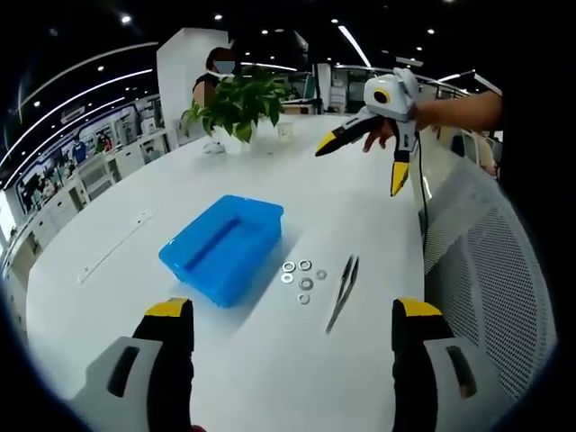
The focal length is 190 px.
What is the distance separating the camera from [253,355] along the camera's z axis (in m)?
0.160

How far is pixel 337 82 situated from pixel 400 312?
6.638 meters

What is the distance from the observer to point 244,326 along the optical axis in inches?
7.47

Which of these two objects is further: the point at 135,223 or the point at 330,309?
the point at 135,223

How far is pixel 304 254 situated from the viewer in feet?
0.915

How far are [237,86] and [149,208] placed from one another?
1.550ft

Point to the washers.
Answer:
(306, 283)

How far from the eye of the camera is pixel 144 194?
1.605ft

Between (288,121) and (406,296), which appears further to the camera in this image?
(288,121)

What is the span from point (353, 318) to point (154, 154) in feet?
12.949

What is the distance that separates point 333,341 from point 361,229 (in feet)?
0.655

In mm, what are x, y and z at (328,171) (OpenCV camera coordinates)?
(102, -127, 513)

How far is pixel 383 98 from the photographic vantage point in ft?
0.693

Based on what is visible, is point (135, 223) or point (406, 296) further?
point (135, 223)

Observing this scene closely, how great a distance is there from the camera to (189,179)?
53.8 cm

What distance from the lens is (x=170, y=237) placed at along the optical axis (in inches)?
12.58

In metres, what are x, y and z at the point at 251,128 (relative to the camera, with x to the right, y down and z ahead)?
(-0.129, -0.288, 0.560)

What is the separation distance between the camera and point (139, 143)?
1.840 metres
